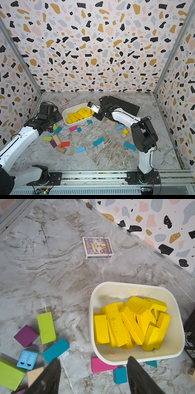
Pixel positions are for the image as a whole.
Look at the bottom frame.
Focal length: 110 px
Prompt: Distance from the jaw tips to the little card box at pixel <97, 248> along the approach axis?
Response: about 28.4 cm

Prompt: To point the jaws dead-on at the little card box at pixel <97, 248>, how much should they move horizontally and vertically in the tool frame?
Response: 1.1 cm right, 7.1 cm up

Prompt: Do I correct left or right to get aligned with the pink block at pixel <100, 365>?
Response: right

Prompt: how far in front of the tool tip is the pink block at pixel <100, 365>, along the approach
Response: about 9.6 cm

Prompt: Determine the vertical component, in the gripper camera image, of the pink block at pixel <100, 365>'s offset from the gripper's pointing line.
Response: 14.5 cm down

